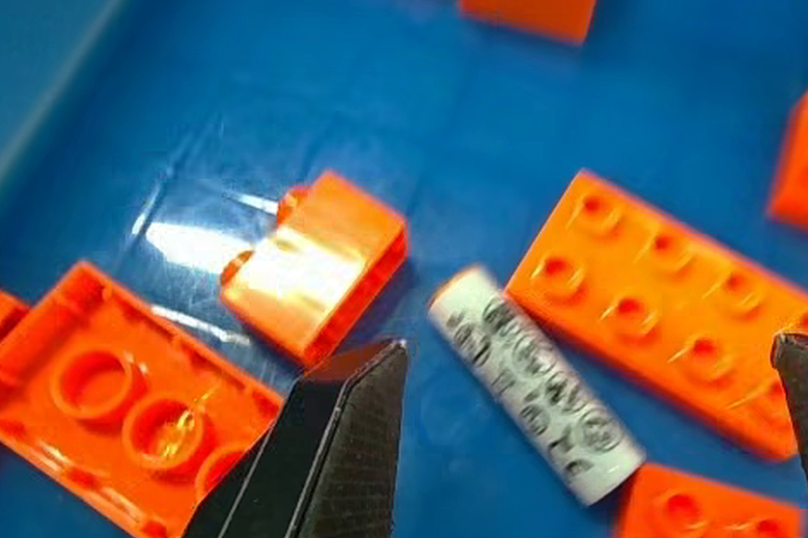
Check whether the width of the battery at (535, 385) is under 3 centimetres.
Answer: yes
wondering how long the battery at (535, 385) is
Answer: 4.7 centimetres end to end.
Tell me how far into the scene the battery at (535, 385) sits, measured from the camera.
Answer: Roughly 12.1 centimetres.
